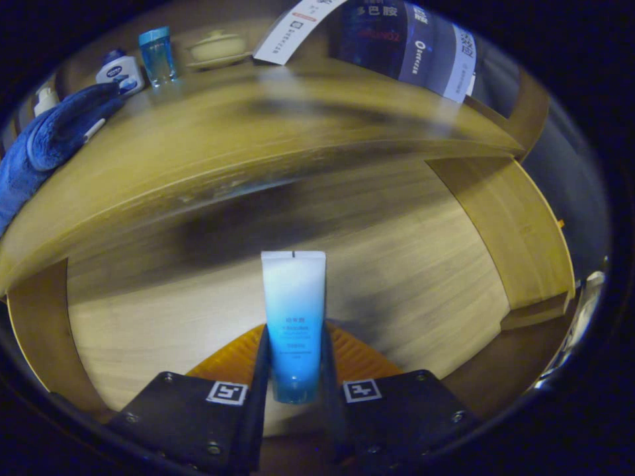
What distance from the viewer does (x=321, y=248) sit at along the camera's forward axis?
172 millimetres

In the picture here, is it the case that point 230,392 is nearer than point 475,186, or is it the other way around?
point 230,392

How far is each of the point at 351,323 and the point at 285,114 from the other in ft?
0.523

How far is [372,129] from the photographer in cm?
7.9

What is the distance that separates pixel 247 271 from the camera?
6.24 inches

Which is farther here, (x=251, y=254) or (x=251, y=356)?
(x=251, y=254)

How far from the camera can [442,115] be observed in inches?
4.23

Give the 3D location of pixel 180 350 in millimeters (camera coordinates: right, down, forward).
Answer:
(-108, 104, 126)

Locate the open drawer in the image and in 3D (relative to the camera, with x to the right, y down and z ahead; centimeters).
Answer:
[199, 310], at (-9.1, 6.5, 14.2)

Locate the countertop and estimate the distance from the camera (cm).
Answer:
(238, 145), 6.7 cm

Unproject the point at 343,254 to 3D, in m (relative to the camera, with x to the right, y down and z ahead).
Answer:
(0.021, 0.015, 0.171)

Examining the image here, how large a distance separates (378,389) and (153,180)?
0.393ft

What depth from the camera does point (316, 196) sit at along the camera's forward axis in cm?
19.0

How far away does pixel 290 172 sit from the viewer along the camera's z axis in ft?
0.235

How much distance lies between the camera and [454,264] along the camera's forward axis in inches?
7.04

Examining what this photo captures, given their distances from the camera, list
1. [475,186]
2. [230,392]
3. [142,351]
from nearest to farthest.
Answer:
[230,392] → [142,351] → [475,186]

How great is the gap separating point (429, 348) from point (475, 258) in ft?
0.373

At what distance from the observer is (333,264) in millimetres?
167

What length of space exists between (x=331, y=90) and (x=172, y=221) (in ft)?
0.588
